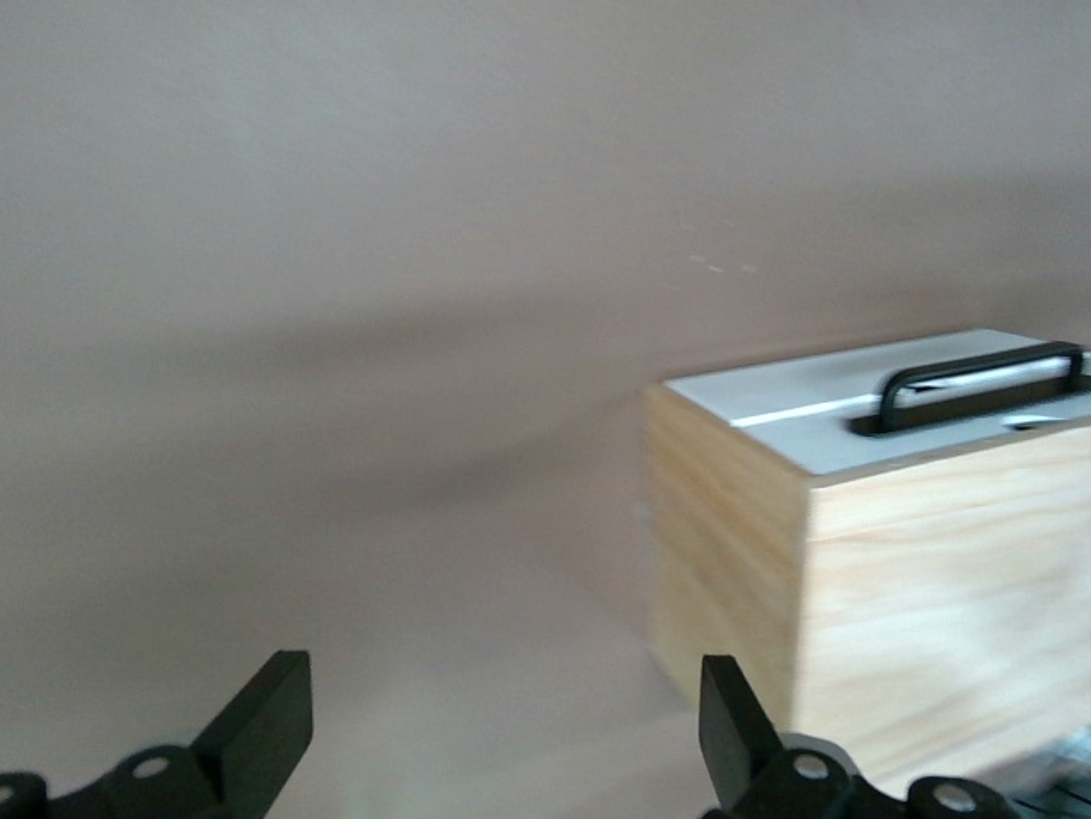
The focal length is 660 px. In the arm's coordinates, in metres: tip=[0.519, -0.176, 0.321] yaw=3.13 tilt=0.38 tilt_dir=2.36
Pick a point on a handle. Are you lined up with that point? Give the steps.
Handle: at (979, 362)
Going straight down, the gripper lands at: (404, 354)
Gap right in the picture ≈ 0.333 m
Gap up in the picture ≈ 0.004 m
Picture right, in the arm's axes = (cos(yaw), sin(yaw)) = (cos(3.13), sin(3.13)) = (-1.000, 0.012)
Picture up, in the arm's axes = (-sin(yaw), cos(yaw)) = (-0.012, -1.000)
Move = gap right × picture right + gap up × picture up = 0.333 × (-1.000, 0.012) + 0.004 × (-0.012, -1.000) = (-0.333, 0.000) m
New position = tip + move = (0.519, -0.176) + (-0.333, 0.000) = (0.186, -0.176) m
Distance to move = √((-0.333)² + 0.000²) = 0.333 m
Lined up (within 0.02 m)? 0.333 ≥ 0.02, so no
